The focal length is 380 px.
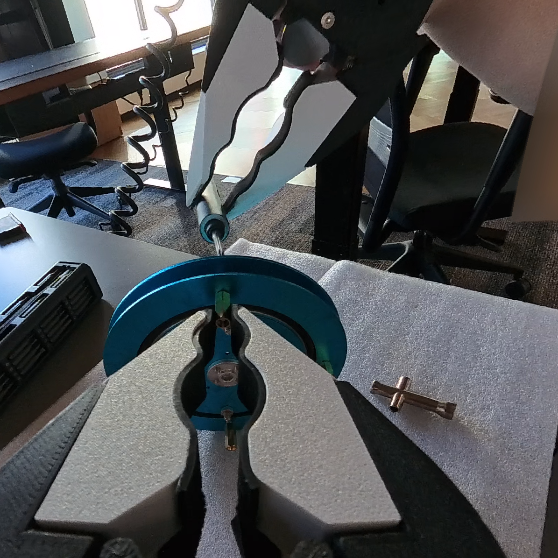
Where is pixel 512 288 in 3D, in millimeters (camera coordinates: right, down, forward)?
(752, 66, 1398)

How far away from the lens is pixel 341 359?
0.189 m

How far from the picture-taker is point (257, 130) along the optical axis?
3.174m

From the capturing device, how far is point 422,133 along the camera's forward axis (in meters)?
1.358

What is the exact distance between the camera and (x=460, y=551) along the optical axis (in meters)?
0.058

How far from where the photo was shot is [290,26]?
225 millimetres

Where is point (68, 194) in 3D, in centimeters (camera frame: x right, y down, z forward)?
(-110.7, -41.2, 191.3)

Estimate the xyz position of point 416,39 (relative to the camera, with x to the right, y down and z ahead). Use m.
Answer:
(0.058, -0.104, 0.208)

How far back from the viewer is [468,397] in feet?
0.771

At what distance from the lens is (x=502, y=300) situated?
1.017 feet

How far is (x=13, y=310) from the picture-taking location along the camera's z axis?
27.4cm

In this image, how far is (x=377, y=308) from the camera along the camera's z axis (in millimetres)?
306
